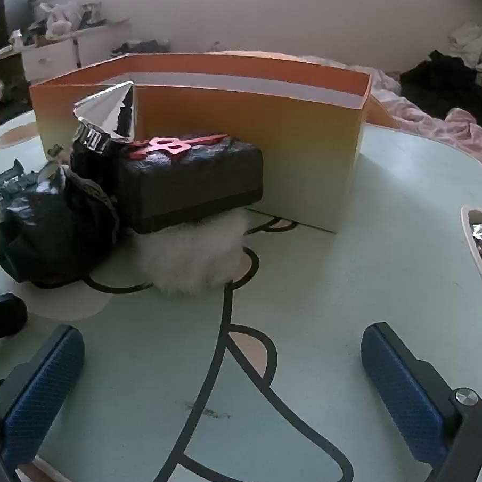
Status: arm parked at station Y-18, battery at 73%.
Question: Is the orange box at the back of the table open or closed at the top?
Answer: It is open at the top.

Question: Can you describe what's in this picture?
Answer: A gripper's two blue-padded fingers reach over a pale table holding an orange box, a black package, a crumpled black bag and a fluffy white item, with a messy room behind.

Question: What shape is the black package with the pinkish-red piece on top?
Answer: It is a rectangular block.

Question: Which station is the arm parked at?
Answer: Station Y-18

